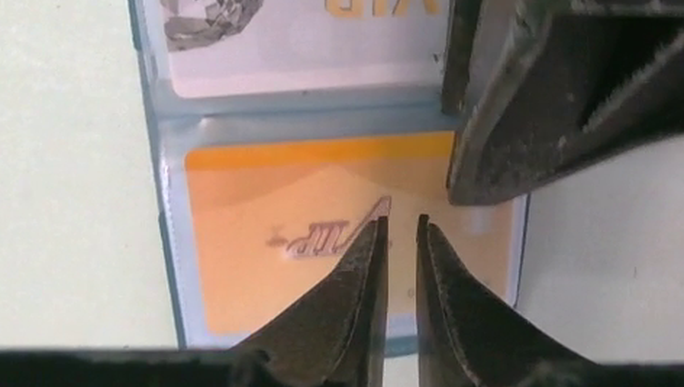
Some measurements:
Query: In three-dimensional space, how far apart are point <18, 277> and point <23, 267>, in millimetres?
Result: approx 4 millimetres
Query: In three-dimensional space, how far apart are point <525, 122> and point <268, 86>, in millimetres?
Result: approx 63 millimetres
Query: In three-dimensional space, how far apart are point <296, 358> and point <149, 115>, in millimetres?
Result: approx 102 millimetres
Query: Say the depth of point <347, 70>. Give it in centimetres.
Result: About 14.9 centimetres.
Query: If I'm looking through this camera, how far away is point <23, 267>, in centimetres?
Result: I'd say 17.5 centimetres.
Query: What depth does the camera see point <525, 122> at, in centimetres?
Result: 11.3 centimetres.
